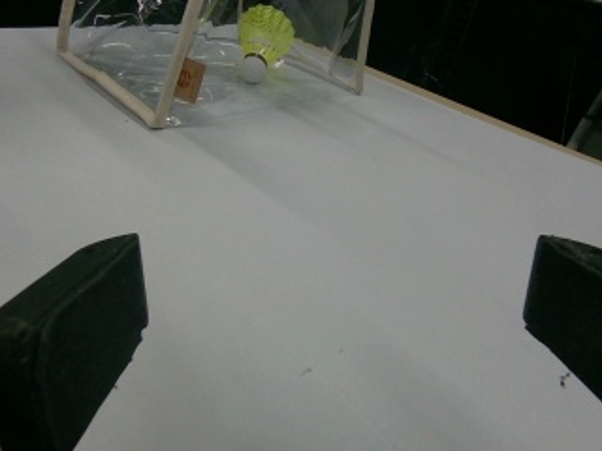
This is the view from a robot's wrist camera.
I'd like the distance from the camera to the spot at (251, 83). A rough figure will do. -> 0.44 m.
Guess how far the spot at (268, 233) is from the lens. A rough figure will do. -> 0.23 m.
The spot at (149, 51) and the spot at (119, 130): which is further from the camera? -> The spot at (149, 51).
Determine whether the spot at (510, 115) is located at a distance greater than 3.2 m from the camera. -> Nope.
distance from the spot at (548, 406) to the spot at (510, 115)? A rough figure will do. -> 1.75 m.
Is the spot at (96, 147) nearer the camera than the spot at (548, 406), or is it the reverse? -> The spot at (548, 406).
How far from the spot at (96, 147) is the spot at (251, 83)? A rough figure will do. -> 0.20 m.
